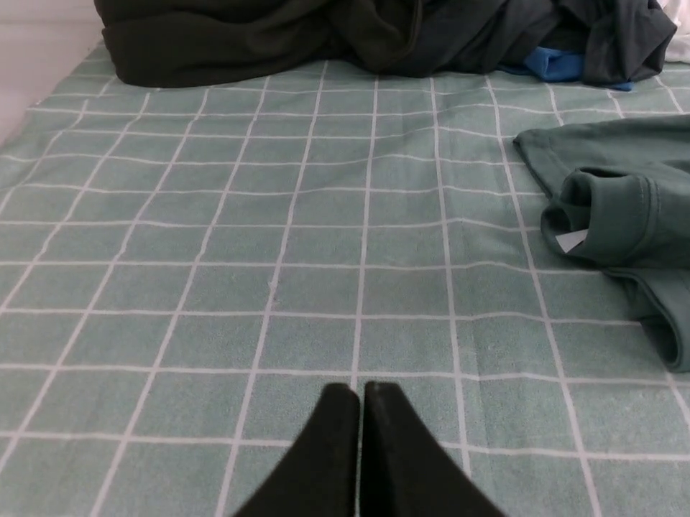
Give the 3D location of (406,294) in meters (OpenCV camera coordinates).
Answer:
(0.032, 0.019, 0.342)

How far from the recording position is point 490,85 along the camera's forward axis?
546 millimetres

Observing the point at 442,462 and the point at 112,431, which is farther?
the point at 112,431

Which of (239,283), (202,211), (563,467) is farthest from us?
(202,211)

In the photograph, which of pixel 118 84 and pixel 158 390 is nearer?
pixel 158 390

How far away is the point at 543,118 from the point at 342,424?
451 millimetres

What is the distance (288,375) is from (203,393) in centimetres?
3.9

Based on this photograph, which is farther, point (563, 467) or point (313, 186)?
point (313, 186)

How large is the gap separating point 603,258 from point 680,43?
0.349 m

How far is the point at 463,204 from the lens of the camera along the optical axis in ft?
1.332

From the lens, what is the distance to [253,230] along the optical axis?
39.3 centimetres

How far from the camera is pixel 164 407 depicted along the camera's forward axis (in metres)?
0.286

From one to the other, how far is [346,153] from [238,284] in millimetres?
158

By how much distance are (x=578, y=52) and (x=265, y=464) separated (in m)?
0.442

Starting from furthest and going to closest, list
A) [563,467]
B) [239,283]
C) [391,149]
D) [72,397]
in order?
[391,149] > [239,283] > [72,397] > [563,467]

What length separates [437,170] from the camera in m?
0.440

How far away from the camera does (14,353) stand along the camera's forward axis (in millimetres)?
315

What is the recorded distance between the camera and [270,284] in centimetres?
35.1

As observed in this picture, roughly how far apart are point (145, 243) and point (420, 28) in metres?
0.304

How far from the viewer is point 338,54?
23.64 inches

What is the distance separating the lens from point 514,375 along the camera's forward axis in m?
0.294

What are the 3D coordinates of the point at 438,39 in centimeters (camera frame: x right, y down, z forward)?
(7.9, -18.4, 54.8)

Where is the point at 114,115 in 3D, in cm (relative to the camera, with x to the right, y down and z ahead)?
(-18.5, -11.5, 52.5)
